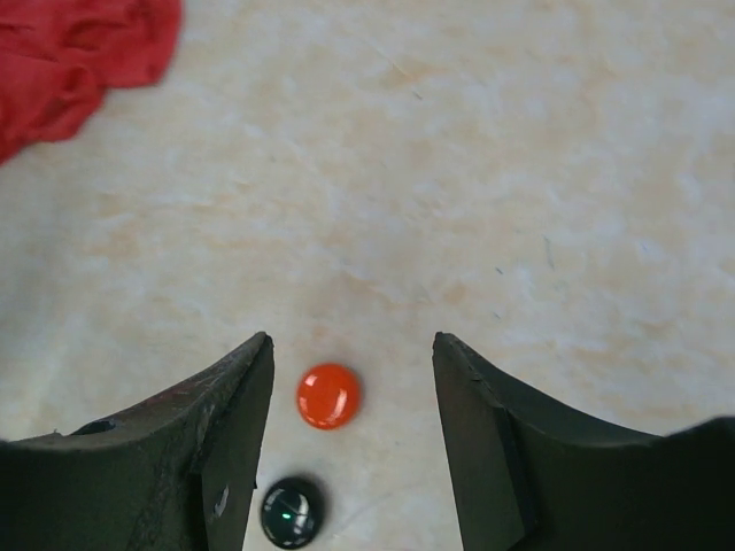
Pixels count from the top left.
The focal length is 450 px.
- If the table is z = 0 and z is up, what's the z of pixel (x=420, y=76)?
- 0.0 in.
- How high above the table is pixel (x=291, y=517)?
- 0.8 in.
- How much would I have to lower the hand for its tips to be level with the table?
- 7.9 in.
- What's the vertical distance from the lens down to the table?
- 13.6 in.
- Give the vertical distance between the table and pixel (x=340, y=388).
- 0.8 in.
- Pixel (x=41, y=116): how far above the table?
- 0.6 in.
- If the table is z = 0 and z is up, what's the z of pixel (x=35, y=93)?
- 1.0 in.
